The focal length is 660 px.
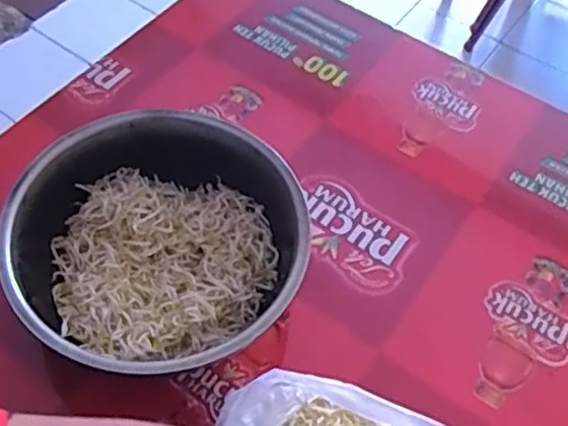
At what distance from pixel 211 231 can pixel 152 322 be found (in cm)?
12.0

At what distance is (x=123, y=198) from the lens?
27.73 inches

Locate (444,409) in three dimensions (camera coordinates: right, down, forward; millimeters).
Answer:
(159, 195, 680)

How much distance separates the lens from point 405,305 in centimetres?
73.4

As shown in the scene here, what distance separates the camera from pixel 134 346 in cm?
63.1

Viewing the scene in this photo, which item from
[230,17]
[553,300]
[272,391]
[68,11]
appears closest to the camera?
[272,391]

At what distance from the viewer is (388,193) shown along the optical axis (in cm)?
81.7

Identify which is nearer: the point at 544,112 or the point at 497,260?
the point at 497,260

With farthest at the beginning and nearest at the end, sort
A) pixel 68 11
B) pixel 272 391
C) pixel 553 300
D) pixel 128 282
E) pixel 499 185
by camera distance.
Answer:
1. pixel 68 11
2. pixel 499 185
3. pixel 553 300
4. pixel 128 282
5. pixel 272 391

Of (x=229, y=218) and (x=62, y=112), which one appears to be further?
(x=62, y=112)

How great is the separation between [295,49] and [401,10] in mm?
1311

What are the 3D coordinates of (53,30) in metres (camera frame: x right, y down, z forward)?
(-0.697, -0.551, 1.930)

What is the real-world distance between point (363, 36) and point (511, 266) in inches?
15.59

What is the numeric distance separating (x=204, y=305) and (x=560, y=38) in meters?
1.876

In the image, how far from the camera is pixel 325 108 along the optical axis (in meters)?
0.882

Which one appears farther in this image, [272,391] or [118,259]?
[118,259]

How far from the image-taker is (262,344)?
0.699 metres

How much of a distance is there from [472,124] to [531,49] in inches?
53.60

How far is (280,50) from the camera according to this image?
3.082ft

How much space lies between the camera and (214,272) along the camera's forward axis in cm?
69.2

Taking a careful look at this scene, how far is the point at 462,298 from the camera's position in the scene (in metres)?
0.744

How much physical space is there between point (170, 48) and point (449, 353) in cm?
55.2

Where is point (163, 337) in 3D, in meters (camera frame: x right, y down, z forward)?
(-0.118, 0.122, 0.643)
